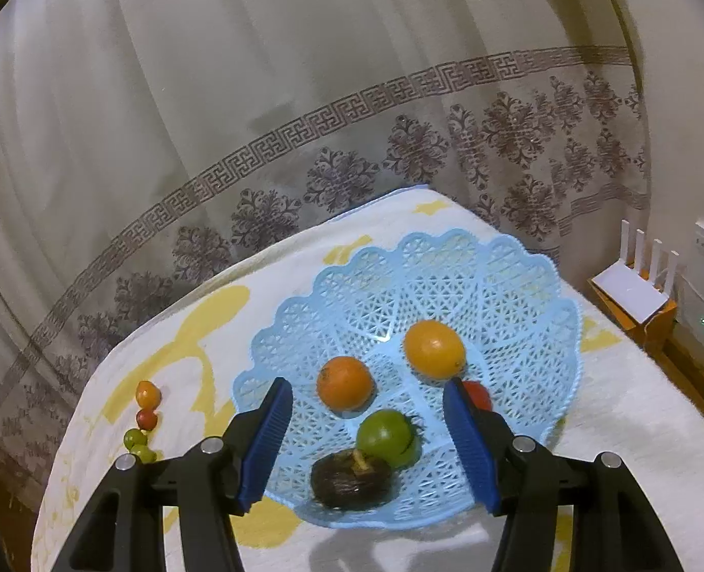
**Question:** Given the dark fruit at pixel x=351, y=481 and the blue lattice basket at pixel x=471, y=257, return the one closer to the camera.
**Answer:** dark fruit

**Question:** For this photo, is point x=547, y=64 or the yellow-orange fruit at pixel x=435, y=349 closer to the camera?
**Answer:** yellow-orange fruit at pixel x=435, y=349

**Question:** What's the z-distance of the green tomato at pixel x=387, y=438 from the camera in cm?
**Answer:** 14.6

**Question:** depth check: the white router at pixel x=634, y=293 beyond the mandarin at pixel x=344, y=383? Return a boolean.
**Answer:** true

**Question:** In terms of distance from the camera, by what margin does point x=197, y=68 exceed point x=302, y=510 in cm?
**Answer:** 28.0

